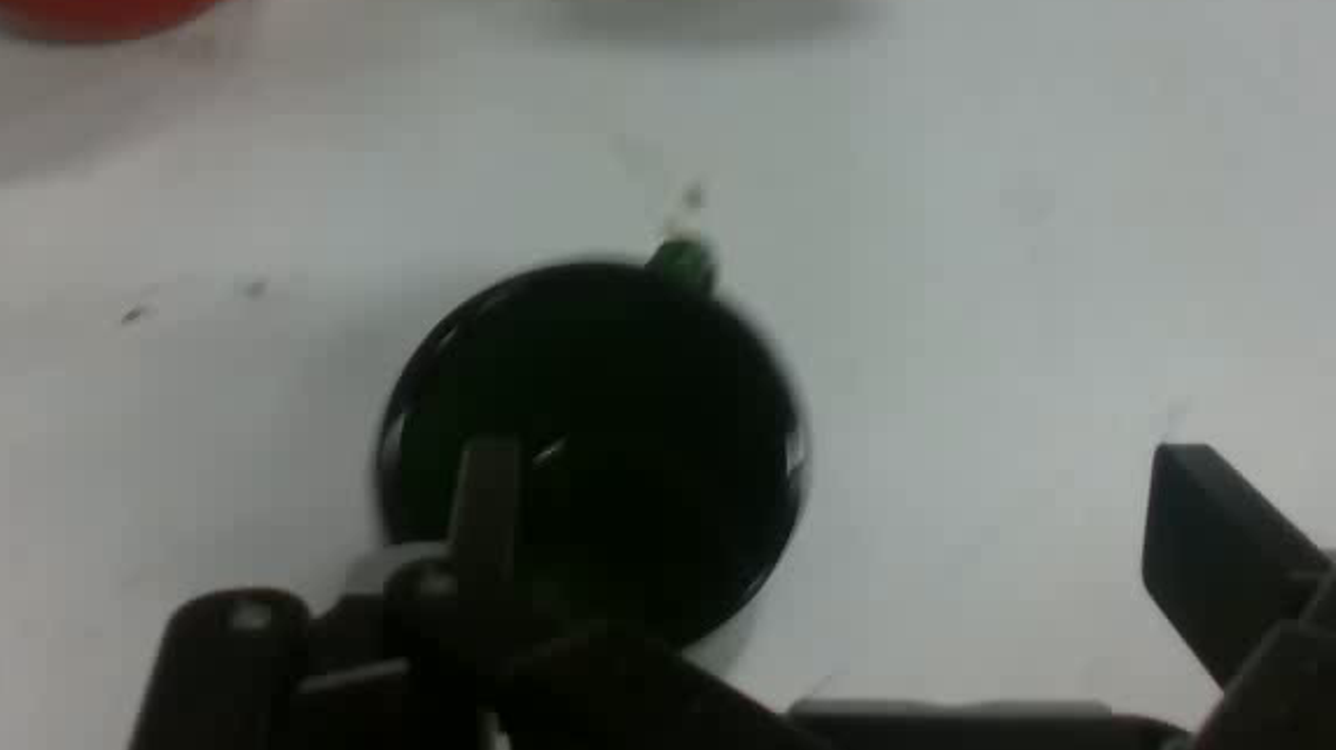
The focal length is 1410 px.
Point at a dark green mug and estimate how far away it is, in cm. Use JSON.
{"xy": [648, 407], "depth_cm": 35.2}
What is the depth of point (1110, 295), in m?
0.399
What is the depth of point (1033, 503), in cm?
37.1
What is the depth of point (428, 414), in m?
0.310
